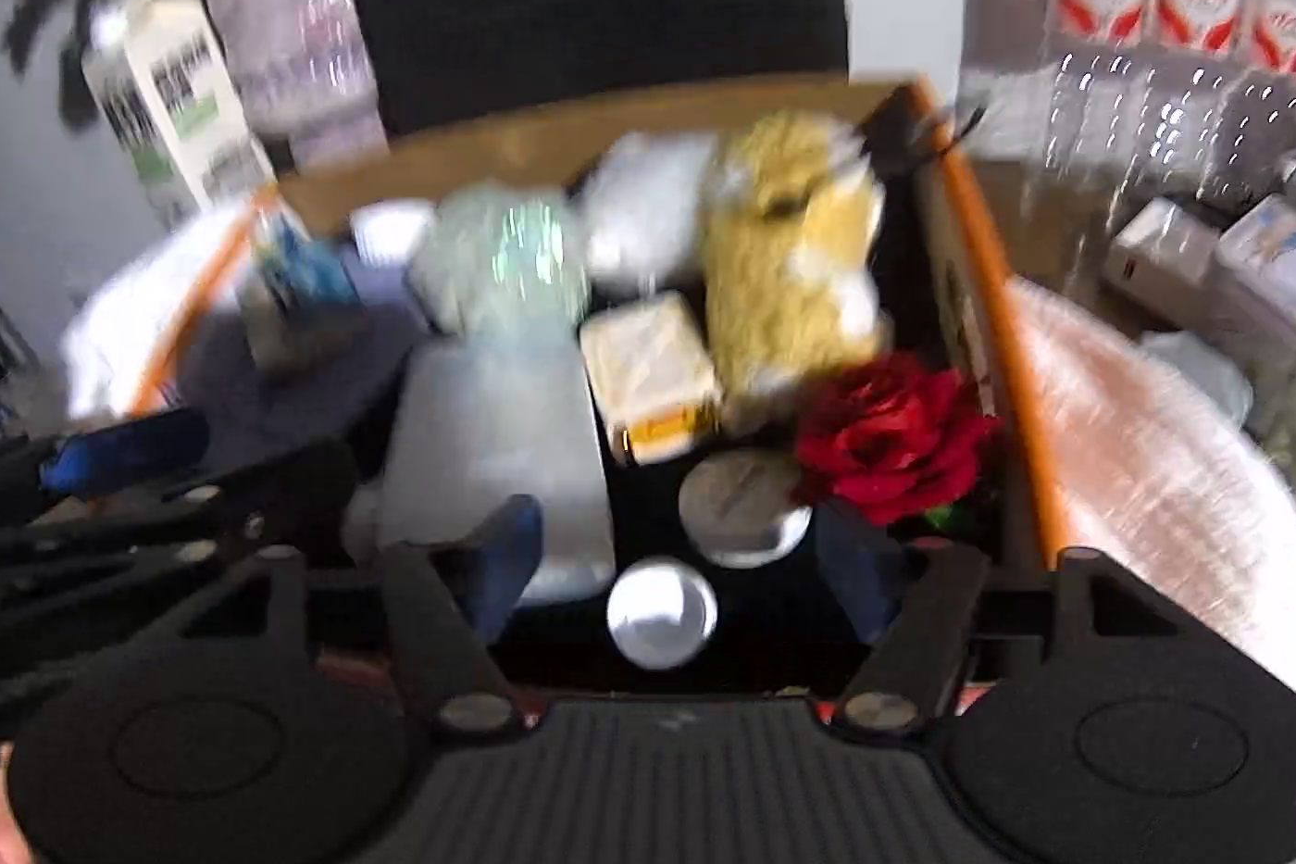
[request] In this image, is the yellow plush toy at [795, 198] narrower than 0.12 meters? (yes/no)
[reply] yes
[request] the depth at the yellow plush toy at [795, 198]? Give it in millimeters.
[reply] That's 210 millimeters.
